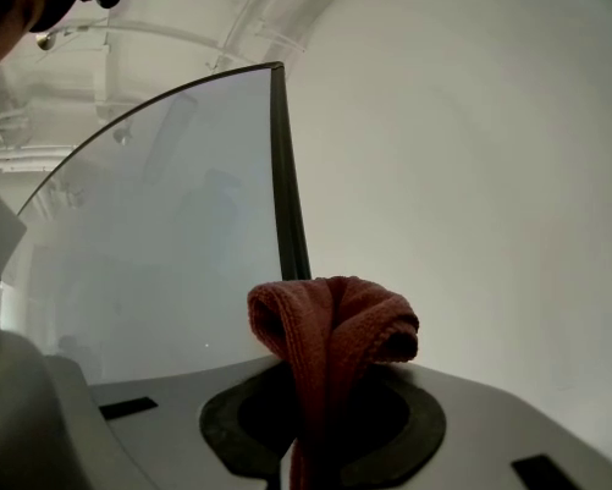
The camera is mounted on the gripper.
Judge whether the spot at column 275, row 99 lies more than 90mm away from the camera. Yes.
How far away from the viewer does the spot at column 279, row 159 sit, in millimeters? 167mm.
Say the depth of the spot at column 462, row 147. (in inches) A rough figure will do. 12in.
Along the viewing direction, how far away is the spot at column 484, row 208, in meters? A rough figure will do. 0.28m.
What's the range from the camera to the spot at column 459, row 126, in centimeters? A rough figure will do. 31cm.
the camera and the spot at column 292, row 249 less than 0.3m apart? Yes.
